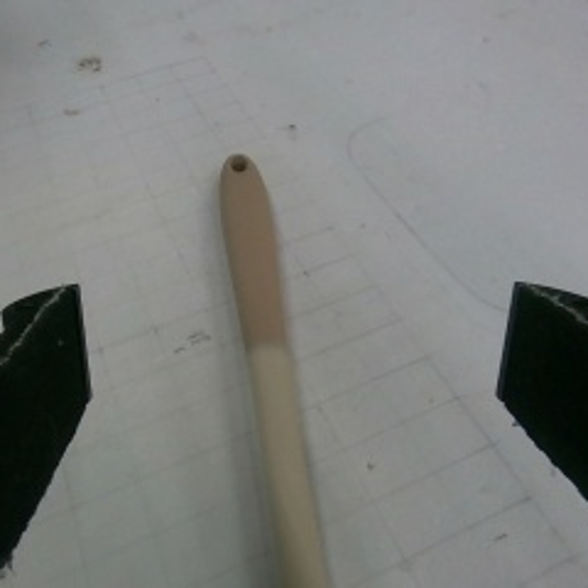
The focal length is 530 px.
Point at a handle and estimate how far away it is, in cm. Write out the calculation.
Position in the image: (265, 295)
Opposite edges: (249, 376), (295, 368)
Span in pixels = √((295 - 249)² + (376 - 368)²) = 47 px
Physical span ≈ 1.8 cm
Distance = focal length · physical span / span in pixels = 530 · 1.8 / 47 = 20.3 cm
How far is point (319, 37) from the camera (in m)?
0.363
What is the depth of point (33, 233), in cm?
26.6
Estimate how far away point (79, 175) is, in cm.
29.1
